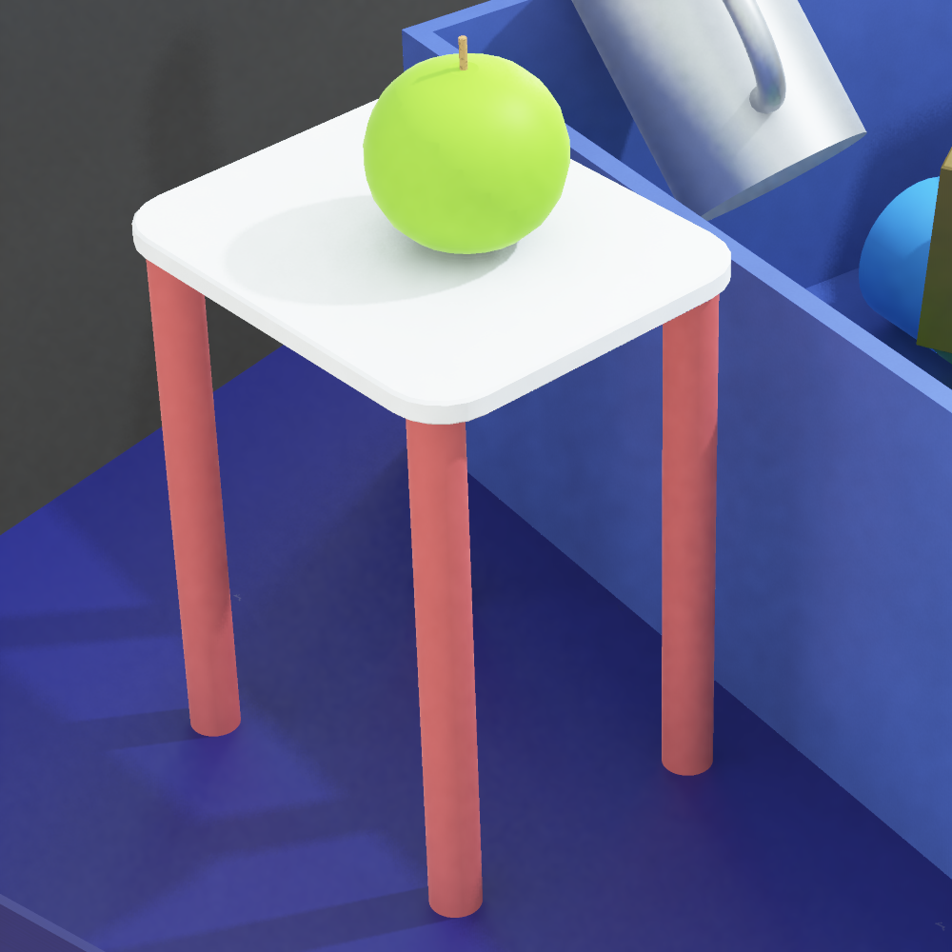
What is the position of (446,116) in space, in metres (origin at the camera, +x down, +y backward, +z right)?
(-0.104, -1.010, -0.008)

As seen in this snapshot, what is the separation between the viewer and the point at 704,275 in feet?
3.38

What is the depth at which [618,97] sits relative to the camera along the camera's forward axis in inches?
50.55

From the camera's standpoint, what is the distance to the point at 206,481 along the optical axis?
1.11 m

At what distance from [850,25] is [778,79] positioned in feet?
0.56

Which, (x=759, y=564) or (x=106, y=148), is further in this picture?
(x=106, y=148)

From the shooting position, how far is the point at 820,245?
1.38m

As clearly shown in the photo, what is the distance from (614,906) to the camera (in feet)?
3.60

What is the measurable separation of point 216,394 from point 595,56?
0.663ft

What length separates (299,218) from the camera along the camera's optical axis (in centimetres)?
106.6

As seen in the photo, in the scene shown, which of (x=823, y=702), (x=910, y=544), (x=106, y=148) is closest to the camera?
(x=910, y=544)

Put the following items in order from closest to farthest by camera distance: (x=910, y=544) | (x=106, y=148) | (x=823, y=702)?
(x=910, y=544) < (x=823, y=702) < (x=106, y=148)

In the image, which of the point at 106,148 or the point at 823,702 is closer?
the point at 823,702

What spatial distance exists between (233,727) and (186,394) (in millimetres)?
136

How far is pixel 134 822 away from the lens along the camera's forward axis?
1137mm

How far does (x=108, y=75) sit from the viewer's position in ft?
4.94

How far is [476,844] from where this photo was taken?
3.551ft

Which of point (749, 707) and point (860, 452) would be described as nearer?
point (860, 452)

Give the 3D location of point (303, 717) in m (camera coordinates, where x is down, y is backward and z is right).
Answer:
(0.082, -1.179, -0.058)

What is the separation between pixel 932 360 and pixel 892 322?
0.070 feet

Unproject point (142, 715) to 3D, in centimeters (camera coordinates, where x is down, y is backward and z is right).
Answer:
(8.1, -118.2, -11.3)

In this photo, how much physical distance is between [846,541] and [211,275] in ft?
0.71

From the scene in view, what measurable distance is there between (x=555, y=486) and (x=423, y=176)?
0.818ft
